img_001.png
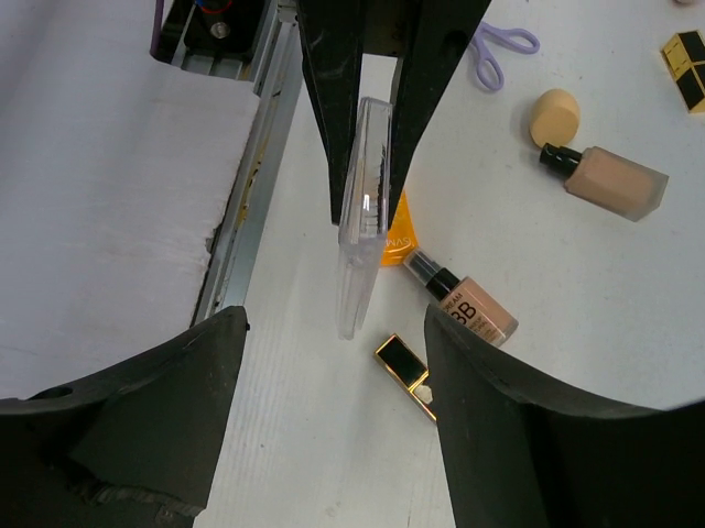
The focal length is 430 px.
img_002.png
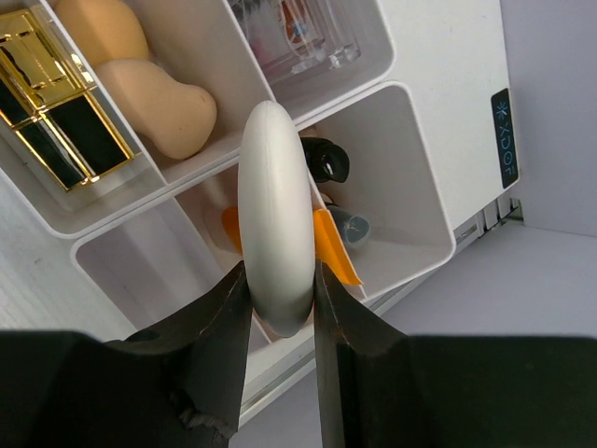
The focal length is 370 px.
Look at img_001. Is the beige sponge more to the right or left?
Right
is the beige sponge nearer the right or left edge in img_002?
Left
